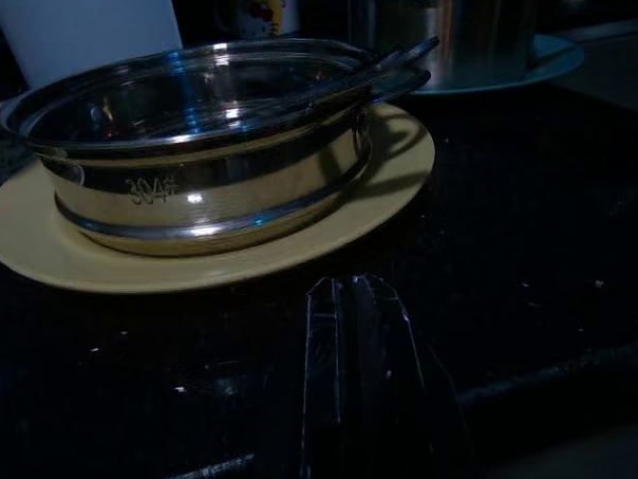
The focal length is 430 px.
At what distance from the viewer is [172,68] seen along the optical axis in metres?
0.246

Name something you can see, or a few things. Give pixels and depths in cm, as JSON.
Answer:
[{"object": "bowl", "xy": [199, 148], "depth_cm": 15.1}]

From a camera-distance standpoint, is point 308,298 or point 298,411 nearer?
point 298,411

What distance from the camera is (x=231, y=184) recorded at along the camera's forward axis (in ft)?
0.532

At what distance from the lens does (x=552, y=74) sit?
0.313 meters

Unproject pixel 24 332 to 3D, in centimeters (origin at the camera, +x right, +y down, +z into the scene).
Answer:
(-11.2, 3.5, 16.1)

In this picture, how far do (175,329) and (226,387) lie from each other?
0.113ft

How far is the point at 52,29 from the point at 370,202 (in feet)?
1.164

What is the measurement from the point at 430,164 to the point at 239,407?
13.6cm

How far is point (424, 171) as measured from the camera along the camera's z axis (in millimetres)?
197

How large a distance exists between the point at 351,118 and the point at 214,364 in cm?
11.5

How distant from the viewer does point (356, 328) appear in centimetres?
8.2

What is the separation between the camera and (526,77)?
322 mm

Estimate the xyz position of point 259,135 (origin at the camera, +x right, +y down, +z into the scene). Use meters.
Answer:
(-0.022, -0.038, 0.155)

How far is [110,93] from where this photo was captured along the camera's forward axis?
230mm

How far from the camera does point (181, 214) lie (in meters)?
0.167

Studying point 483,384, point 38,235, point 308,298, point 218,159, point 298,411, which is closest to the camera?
point 298,411

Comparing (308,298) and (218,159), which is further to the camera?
(218,159)
